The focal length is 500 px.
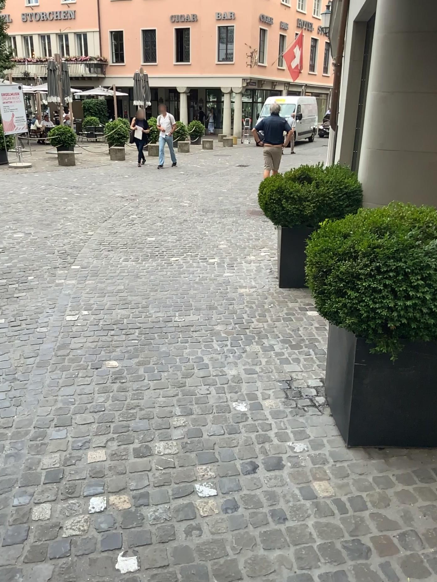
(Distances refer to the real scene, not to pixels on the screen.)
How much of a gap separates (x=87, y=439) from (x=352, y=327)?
4.65 ft

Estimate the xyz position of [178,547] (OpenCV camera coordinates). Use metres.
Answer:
(-0.15, 0.97, 1.89)

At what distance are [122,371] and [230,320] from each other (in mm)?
1111

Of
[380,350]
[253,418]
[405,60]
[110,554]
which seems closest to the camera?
[110,554]

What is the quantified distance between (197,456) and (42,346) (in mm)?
1693

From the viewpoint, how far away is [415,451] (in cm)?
242

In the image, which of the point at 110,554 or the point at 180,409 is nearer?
the point at 110,554

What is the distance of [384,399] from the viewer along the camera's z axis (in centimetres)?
235

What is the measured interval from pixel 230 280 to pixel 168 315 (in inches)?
41.6

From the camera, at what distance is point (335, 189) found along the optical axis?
14.5 feet

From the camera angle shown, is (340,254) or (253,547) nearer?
(253,547)

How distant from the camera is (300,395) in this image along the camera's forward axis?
2.92 m

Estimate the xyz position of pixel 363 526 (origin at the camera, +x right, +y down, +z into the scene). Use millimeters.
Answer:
(571, 927, 1976)

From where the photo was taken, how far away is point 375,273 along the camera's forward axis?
6.97 feet

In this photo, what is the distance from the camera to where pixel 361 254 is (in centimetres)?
217

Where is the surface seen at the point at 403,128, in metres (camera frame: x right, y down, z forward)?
(1.53, -1.34, 4.09)

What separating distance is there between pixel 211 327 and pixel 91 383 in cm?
113

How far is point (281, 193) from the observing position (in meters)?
4.55

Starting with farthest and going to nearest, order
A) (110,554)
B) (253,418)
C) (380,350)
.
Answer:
(253,418), (380,350), (110,554)

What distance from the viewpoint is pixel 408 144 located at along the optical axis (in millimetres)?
4122

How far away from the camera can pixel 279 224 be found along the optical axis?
4.66 meters

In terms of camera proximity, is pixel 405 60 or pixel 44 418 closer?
pixel 44 418

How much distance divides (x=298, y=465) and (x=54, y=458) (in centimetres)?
115
